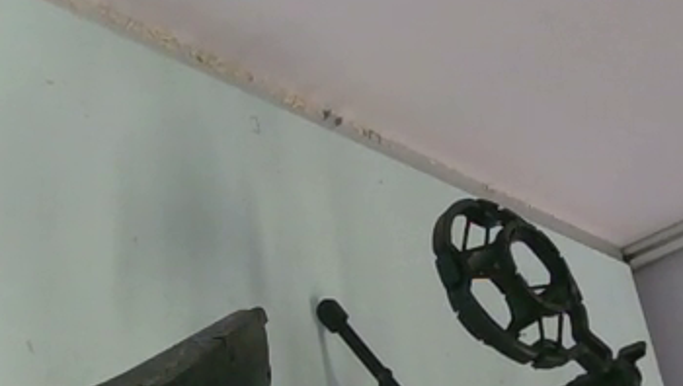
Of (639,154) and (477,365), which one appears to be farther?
(639,154)

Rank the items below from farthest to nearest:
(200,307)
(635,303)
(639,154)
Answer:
(635,303)
(639,154)
(200,307)

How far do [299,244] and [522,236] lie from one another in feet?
0.66

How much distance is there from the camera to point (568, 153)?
0.80 metres

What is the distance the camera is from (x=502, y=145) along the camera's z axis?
0.78 meters

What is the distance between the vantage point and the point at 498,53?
2.149ft

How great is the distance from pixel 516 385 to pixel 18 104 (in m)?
0.43

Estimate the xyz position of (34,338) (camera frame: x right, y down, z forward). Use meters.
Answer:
(-0.140, 0.069, 0.430)

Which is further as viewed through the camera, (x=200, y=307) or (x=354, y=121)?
(x=354, y=121)

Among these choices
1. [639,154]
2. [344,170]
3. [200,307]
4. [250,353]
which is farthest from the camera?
[639,154]

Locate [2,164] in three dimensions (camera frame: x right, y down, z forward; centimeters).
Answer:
(-16.3, -1.3, 46.1)

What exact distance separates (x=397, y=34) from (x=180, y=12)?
0.484ft

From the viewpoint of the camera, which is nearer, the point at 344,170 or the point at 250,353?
the point at 250,353

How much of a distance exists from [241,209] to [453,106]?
23.1cm

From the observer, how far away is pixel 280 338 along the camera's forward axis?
21.17 inches

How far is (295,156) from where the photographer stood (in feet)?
2.06

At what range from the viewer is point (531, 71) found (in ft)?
2.23

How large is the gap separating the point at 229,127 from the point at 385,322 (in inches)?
6.87

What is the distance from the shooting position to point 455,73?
2.199 ft

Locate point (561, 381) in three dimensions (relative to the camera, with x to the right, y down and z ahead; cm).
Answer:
(20.2, 17.4, 75.0)

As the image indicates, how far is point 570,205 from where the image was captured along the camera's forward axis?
2.969 feet

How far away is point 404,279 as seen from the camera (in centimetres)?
65.3

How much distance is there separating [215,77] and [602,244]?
56.1cm
